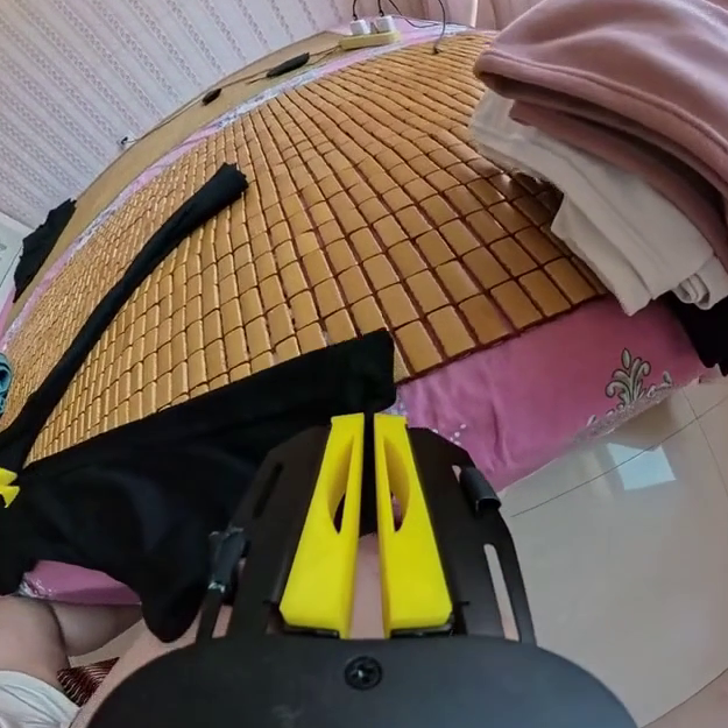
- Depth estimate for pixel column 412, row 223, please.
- 274 mm
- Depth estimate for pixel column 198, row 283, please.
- 344 mm
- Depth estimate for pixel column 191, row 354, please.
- 296 mm
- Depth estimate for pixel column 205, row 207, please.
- 408 mm
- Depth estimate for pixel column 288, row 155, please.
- 423 mm
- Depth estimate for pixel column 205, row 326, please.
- 305 mm
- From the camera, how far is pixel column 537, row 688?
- 31 mm
